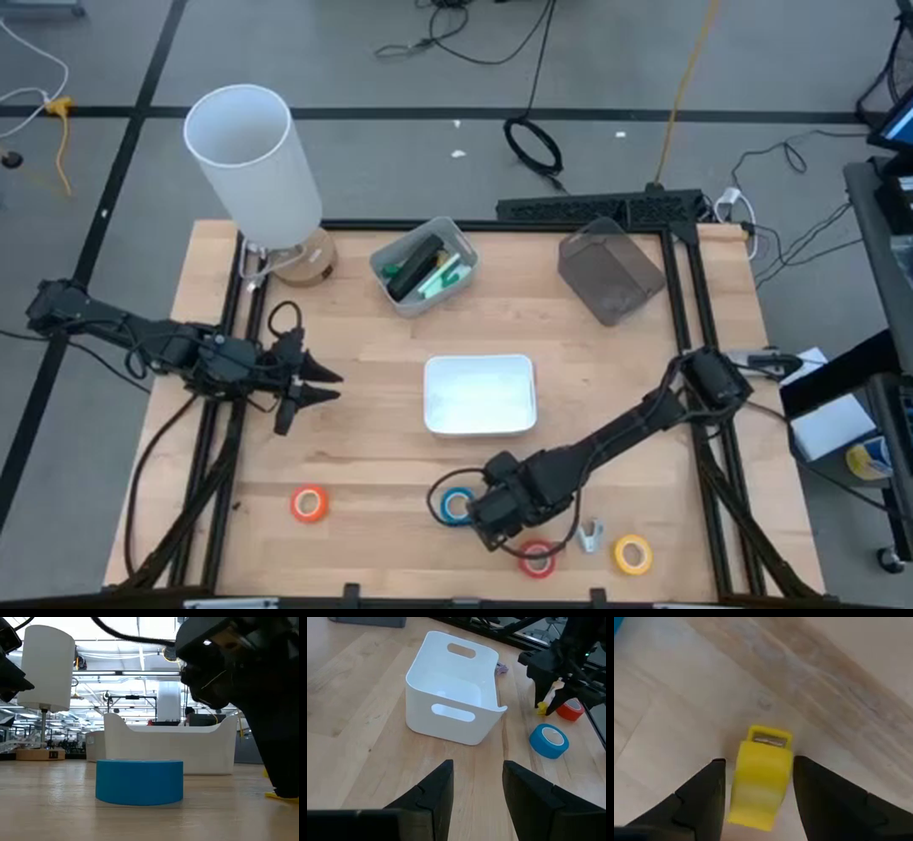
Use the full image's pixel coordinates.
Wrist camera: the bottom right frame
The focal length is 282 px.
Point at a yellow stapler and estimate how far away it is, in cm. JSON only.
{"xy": [758, 775], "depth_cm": 9.4}
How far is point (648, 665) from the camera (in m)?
0.10
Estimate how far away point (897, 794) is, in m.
0.11
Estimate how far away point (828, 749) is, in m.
0.10
